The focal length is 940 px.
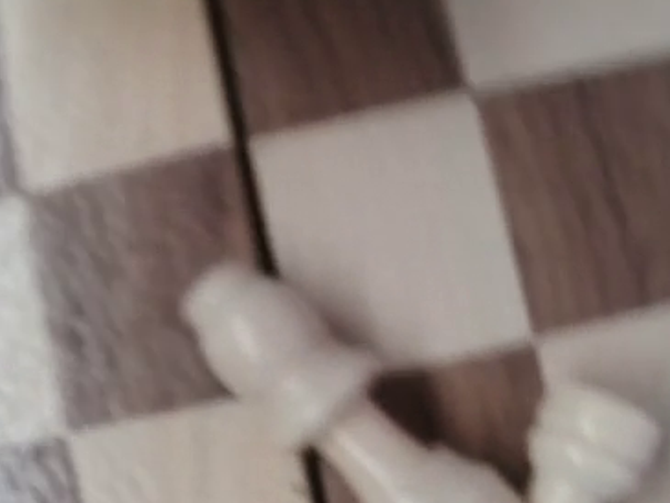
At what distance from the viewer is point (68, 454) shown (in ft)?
0.367

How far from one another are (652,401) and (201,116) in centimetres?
6.5

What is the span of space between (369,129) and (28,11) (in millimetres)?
48

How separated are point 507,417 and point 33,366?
0.192 ft

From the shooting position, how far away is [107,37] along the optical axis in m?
0.117

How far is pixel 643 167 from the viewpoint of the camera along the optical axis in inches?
4.40

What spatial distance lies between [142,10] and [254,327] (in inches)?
1.80

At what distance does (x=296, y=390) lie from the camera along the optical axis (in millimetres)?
98

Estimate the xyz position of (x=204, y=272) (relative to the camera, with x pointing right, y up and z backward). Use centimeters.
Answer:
(-1.6, -0.3, -11.3)

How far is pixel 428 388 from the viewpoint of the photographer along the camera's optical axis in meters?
0.110

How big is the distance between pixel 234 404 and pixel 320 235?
0.023m

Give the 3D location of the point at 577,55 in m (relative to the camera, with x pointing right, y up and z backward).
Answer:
(0.030, 0.024, -0.114)

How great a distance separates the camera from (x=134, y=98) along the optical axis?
0.381 feet

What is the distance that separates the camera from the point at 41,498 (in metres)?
0.112

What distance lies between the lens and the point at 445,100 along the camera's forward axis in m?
0.114

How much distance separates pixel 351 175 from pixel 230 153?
1.5 cm

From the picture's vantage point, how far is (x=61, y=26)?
118mm

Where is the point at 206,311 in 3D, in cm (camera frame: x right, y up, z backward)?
(-1.4, -0.6, -10.2)
